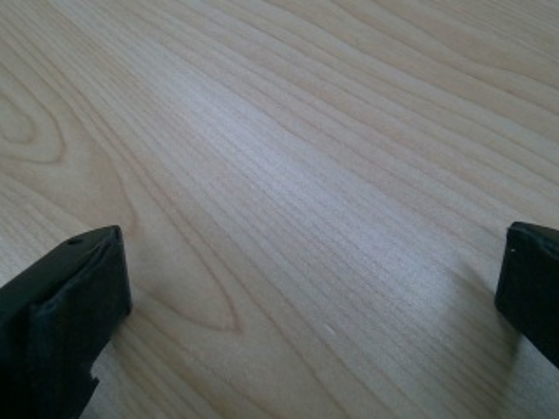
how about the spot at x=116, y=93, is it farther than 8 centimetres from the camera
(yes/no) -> Yes.
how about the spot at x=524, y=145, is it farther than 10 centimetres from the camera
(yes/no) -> Yes.
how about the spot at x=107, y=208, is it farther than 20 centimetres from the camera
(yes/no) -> No.
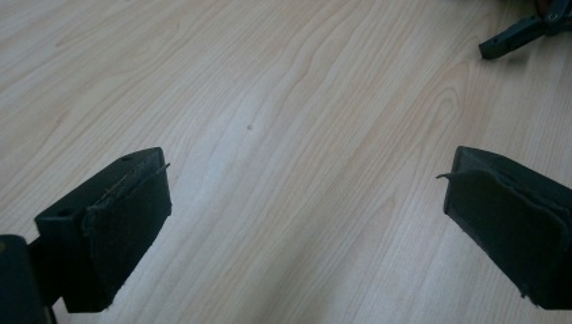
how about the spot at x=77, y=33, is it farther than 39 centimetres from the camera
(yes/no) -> No.
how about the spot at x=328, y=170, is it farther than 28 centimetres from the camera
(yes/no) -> No.
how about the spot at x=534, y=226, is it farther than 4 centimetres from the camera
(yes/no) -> Yes.
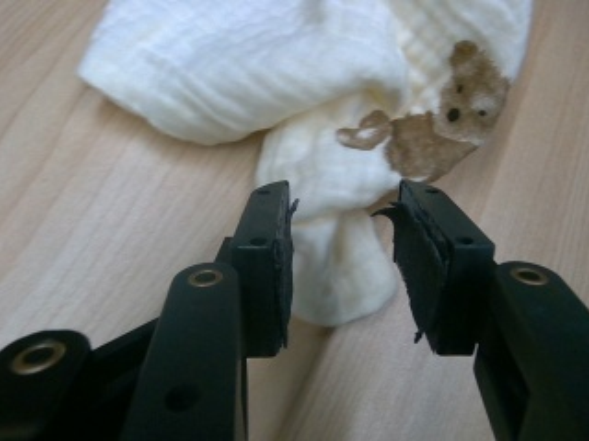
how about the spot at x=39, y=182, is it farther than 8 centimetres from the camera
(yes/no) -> Yes.
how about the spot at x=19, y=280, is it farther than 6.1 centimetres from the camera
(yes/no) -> Yes.
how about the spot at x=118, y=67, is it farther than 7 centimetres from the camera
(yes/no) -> Yes.
